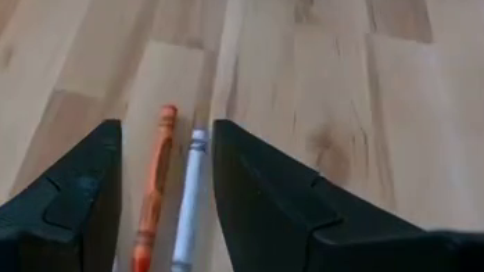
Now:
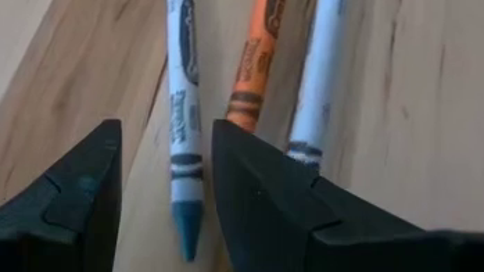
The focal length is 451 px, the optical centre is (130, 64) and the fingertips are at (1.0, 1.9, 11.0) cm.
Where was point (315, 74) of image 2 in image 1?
[186, 213]
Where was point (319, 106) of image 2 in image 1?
[189, 235]
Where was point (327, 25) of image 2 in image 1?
[193, 182]
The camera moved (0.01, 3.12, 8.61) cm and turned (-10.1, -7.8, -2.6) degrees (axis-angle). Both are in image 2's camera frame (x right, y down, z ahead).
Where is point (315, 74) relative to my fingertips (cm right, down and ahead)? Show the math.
In image 1: (186, 213)
Lens distortion: small
Without the rotation = (186, 213) rotated by (10.1, 7.8, 2.6) degrees = (241, 135)
Shift in x = 241 - 315 = -74 px
Pixels from centre = 241 - 130 = 111 px
Depth = (focal length * move right - pixels from centre * move ahead) / shift = (451 * 0.01 - 111 * 8.61) / (-74) = (4.51 - 955.71) / (-74) = -951.2 / (-74) = 12.9 cm
Right of the camera = (x - centre x) * depth / focal length = (315 - 130) * 12.9 / 451 = 5.3 cm
Down from the camera = (y - centre y) * depth / focal length = (74 - 64) * 12.9 / 451 = 0.3 cm
Offset = (right, down, depth) - fingertips = (5.3, 0.3, 12.9) - (1.0, 1.9, 11.0) = (4.3, -1.6, 1.9) cm
Is that point where the fingertips would close? no
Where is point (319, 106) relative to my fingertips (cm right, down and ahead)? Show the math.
In image 1: (189, 235)
Lens distortion: small
Without the rotation = (189, 235) rotated by (10.1, 7.8, 2.6) degrees = (243, 156)
Shift in x = 243 - 319 = -76 px
Pixels from centre = 243 - 130 = 113 px
Depth = (focal length * move right - pixels from centre * move ahead) / shift = (451 * 0.01 - 113 * 8.61) / (-76) = (4.51 - 972.93) / (-76) = -968.42 / (-76) = 12.7 cm
Right of the camera = (x - centre x) * depth / focal length = (319 - 130) * 12.7 / 451 = 5.3 cm
Down from the camera = (y - centre y) * depth / focal length = (106 - 64) * 12.7 / 451 = 1.2 cm
Offset = (right, down, depth) - fingertips = (5.3, 1.2, 12.7) - (1.0, 1.9, 11.0) = (4.3, -0.7, 1.7) cm
Is that point where the fingertips would close? no
